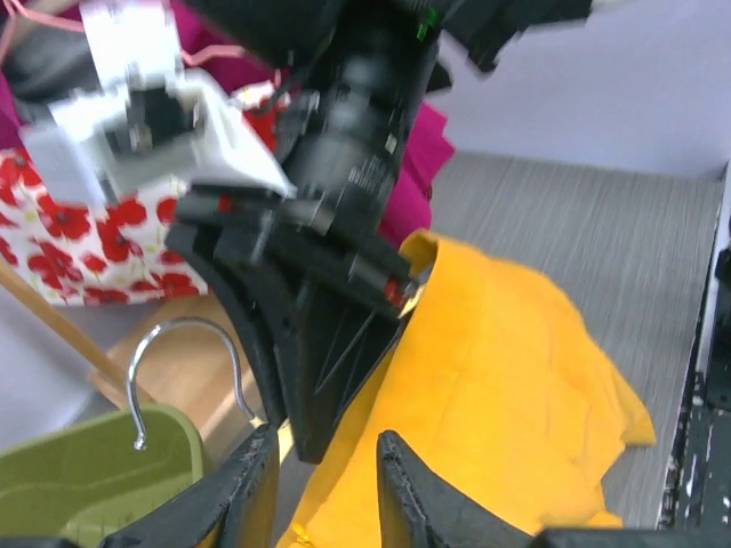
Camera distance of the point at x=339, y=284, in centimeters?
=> Estimated at 19.6 cm.
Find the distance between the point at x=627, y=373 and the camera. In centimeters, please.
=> About 53.7 cm from the camera.
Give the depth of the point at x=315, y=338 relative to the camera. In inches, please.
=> Estimated at 7.9 in.
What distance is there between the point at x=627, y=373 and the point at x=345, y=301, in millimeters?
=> Estimated: 445 mm.
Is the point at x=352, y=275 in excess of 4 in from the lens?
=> yes
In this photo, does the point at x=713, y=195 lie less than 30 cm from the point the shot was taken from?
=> no
